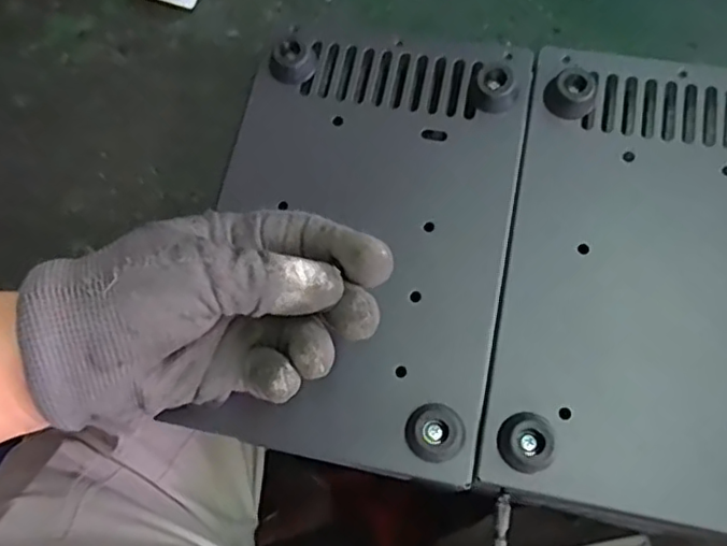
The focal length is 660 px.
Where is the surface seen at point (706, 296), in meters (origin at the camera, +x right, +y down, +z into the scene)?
(0.160, 0.011, 0.307)

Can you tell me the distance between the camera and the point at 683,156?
33.2cm

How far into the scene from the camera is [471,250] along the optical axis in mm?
321

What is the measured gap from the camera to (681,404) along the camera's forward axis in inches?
11.56

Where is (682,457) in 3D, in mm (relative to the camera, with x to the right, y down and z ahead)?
(139, 81, 287)

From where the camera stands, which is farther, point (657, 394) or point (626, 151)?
point (626, 151)

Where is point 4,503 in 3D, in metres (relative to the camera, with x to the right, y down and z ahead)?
(-0.229, 0.147, 0.418)

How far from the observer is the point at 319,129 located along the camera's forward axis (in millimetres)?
350

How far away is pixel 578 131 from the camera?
340 millimetres

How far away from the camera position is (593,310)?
0.311 metres

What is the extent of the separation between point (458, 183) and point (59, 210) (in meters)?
0.220

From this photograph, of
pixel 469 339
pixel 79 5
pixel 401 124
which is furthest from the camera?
pixel 79 5

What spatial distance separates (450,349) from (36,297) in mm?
175

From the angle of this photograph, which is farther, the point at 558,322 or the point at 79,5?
the point at 79,5

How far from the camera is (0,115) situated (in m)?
0.385

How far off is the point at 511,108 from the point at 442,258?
0.295ft

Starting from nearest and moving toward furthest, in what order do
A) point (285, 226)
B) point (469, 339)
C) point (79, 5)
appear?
1. point (285, 226)
2. point (469, 339)
3. point (79, 5)

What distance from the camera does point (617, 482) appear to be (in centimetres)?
28.4

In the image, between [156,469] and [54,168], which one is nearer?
[54,168]

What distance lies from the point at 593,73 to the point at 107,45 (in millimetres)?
285

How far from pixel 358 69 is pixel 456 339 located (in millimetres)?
158

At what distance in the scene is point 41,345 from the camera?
23.2cm

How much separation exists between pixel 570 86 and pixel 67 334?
0.866 ft
